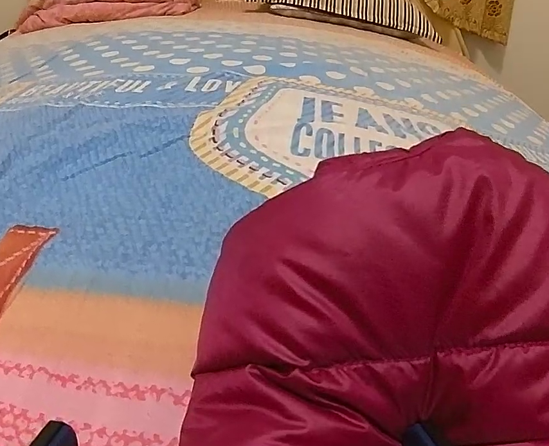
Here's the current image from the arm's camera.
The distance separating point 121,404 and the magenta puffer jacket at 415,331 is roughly 4.4 in.
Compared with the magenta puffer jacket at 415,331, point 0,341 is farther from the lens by 1.7 in.
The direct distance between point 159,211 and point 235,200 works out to 1.9 in.
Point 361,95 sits 19.5 in from the camera.
